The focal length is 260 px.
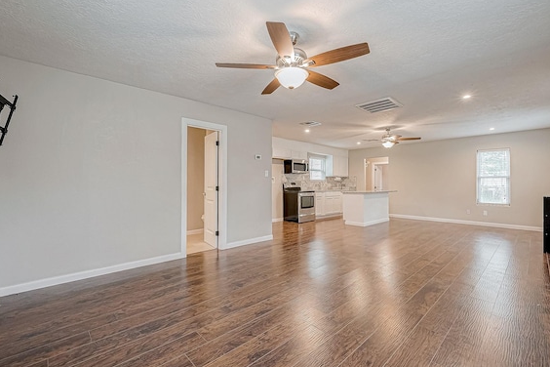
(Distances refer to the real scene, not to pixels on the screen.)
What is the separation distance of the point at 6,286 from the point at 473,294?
4794 mm

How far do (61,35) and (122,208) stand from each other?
1.99 m

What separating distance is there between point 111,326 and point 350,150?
9.14 m

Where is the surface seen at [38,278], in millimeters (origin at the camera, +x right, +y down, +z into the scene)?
(-2590, 1039, 2917)

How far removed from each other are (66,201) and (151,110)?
155 centimetres

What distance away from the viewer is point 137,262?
360cm

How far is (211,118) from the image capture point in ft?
14.3

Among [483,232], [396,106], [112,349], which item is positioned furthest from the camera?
[483,232]

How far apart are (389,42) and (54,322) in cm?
383

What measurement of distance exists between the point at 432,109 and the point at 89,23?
16.1 feet

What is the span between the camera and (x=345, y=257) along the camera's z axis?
4043 mm

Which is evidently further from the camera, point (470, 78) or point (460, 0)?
point (470, 78)

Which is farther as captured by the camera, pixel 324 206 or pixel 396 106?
pixel 324 206

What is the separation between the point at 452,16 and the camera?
2019 millimetres

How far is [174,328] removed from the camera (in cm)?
211

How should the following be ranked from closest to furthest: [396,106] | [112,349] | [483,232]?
[112,349] < [396,106] < [483,232]

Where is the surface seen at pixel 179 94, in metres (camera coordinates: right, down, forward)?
(-1.39, -1.31, 3.84)

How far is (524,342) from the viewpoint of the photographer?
1.87 m

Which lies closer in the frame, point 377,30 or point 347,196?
point 377,30

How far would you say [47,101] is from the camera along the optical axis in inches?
116

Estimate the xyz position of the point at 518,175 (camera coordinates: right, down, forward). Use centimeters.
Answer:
(606, -21, 646)

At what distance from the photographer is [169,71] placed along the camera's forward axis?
309 cm

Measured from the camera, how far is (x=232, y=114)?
183 inches
